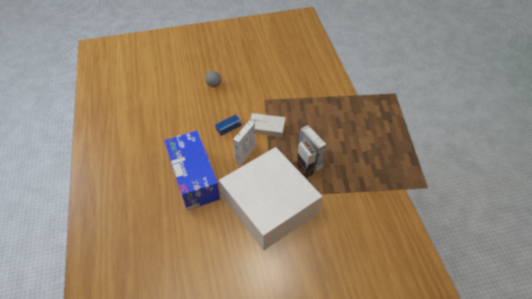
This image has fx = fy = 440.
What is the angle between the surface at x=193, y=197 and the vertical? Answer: roughly 0 deg
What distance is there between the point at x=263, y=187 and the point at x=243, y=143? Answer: roughly 12.3 centimeters
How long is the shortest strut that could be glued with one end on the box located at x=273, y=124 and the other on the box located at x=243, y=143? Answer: roughly 3.6 centimeters
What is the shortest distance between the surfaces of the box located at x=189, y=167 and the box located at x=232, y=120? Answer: roughly 5.8 centimeters
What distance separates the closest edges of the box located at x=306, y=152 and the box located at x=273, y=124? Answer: roughly 9.0 centimeters
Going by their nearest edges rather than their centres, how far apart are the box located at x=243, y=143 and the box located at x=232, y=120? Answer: roughly 6.4 centimeters
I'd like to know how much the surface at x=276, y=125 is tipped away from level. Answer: roughly 0 deg
